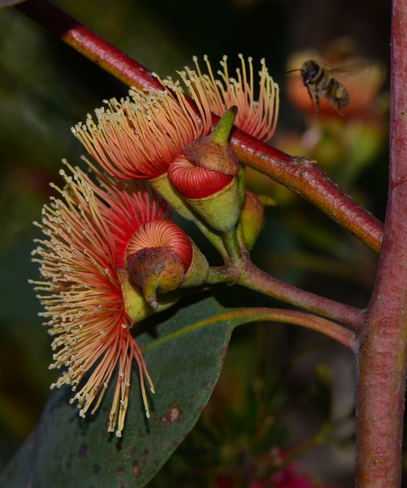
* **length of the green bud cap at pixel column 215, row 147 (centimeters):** 1
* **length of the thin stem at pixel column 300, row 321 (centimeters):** 2
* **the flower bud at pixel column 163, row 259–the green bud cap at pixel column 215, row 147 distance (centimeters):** 2
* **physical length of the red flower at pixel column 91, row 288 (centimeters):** 5
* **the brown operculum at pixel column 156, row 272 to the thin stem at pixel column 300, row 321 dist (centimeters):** 3
